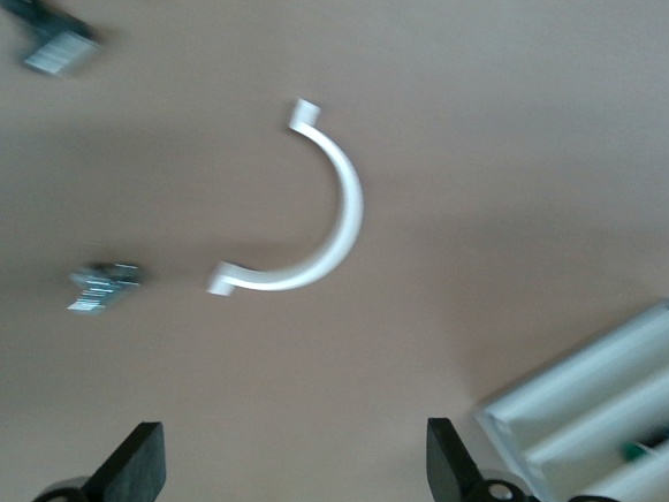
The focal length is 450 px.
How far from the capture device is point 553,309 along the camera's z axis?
0.523 meters

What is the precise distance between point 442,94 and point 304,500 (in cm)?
51.4

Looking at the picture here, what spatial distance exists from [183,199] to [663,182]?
49.8 centimetres

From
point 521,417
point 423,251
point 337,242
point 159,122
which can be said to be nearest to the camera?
point 159,122

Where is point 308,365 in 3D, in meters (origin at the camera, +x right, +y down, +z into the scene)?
(-0.030, 0.127, 0.493)

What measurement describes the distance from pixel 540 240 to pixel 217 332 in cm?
35.8

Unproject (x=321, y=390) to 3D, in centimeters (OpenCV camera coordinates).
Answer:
(-1.5, 16.1, 50.9)

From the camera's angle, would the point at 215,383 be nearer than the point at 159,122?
No

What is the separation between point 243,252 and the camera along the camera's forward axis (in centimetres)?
43.1

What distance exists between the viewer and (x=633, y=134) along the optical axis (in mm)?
457

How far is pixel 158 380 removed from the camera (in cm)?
46.6

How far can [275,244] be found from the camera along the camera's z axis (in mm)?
434

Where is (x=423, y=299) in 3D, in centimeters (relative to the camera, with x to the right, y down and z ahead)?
(9.6, 5.4, 48.7)

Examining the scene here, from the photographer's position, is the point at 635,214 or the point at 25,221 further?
the point at 635,214

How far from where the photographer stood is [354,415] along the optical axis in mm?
531

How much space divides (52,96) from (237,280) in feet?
0.702

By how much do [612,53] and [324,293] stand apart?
0.355m

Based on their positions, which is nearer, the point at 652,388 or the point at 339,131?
the point at 339,131

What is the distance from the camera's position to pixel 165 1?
0.344m

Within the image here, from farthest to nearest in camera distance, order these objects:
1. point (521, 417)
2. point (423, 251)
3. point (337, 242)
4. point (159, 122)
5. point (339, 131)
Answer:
point (521, 417)
point (423, 251)
point (337, 242)
point (339, 131)
point (159, 122)

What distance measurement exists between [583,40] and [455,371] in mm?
367

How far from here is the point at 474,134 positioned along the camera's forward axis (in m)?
0.428

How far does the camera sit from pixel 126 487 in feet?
0.392
